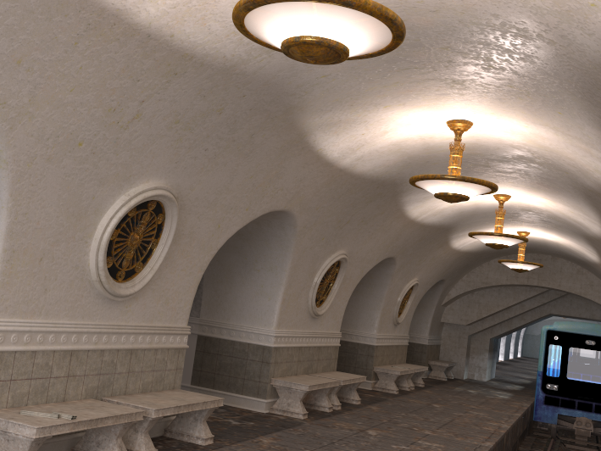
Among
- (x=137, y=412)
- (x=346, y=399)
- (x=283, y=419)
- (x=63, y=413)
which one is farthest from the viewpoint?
(x=346, y=399)

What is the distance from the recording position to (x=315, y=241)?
11503 mm

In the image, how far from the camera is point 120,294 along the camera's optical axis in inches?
284

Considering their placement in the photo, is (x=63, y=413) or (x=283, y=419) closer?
(x=63, y=413)

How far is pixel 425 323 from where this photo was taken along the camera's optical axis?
22.5m

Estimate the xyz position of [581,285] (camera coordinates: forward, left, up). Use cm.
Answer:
(2173, -792, -168)

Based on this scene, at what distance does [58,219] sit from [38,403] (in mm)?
1610

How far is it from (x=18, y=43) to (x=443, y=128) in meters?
5.68

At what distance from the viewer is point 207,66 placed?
246 inches

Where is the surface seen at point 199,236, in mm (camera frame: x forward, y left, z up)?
(8445, 1140, -129)

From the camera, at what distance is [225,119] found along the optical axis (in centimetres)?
717

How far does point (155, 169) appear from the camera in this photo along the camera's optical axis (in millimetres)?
7024

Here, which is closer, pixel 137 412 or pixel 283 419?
pixel 137 412

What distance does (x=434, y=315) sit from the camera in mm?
22671

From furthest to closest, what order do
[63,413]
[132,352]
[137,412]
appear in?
1. [132,352]
2. [137,412]
3. [63,413]

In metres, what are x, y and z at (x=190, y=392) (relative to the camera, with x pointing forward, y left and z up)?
(8.49, 1.25, -1.90)

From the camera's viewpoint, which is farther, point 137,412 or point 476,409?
point 476,409

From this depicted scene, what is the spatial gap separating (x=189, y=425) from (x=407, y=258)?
895 centimetres

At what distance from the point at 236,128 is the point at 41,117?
93.5 inches

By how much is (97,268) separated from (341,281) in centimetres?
701

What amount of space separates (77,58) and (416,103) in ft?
13.4

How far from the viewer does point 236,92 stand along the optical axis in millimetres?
6852

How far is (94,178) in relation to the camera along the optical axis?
638 centimetres
